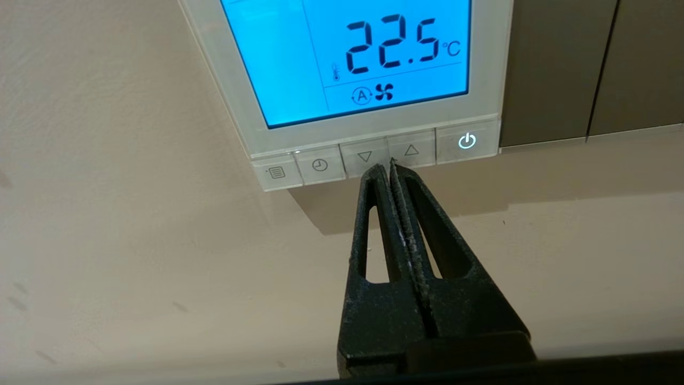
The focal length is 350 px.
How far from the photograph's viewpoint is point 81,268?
0.181 meters

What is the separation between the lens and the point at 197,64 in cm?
11.3

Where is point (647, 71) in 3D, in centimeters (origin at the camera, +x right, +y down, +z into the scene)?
(8.8, -3.6, 9.9)

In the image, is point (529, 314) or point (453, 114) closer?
point (453, 114)

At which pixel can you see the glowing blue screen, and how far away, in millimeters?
(347,59), 97 millimeters

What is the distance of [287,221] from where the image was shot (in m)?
0.159

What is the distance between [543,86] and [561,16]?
0.063 feet

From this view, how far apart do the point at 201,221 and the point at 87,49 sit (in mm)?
79

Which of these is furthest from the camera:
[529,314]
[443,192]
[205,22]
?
[529,314]

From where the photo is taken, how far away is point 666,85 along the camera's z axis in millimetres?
101

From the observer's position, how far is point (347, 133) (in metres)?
0.112

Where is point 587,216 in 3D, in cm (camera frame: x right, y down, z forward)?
(11.2, 1.0, 15.8)

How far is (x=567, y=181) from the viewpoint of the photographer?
0.475ft

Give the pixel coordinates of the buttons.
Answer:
(364,156)

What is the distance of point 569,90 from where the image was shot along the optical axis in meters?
0.103

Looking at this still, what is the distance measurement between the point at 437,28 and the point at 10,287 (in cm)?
25.3

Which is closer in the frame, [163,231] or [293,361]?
[163,231]

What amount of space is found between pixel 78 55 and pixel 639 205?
230mm

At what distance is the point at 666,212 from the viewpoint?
0.157 meters
